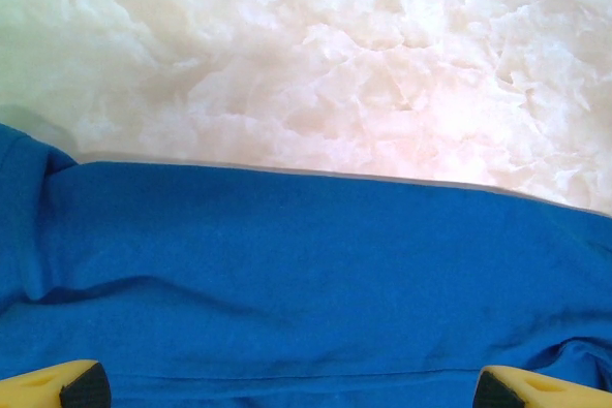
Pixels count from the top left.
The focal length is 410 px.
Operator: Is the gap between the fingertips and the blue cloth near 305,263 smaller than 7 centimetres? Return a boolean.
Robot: False
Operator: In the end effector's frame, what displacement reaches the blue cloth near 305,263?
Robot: Right 0.8 centimetres, down 4.6 centimetres and forward 13.5 centimetres
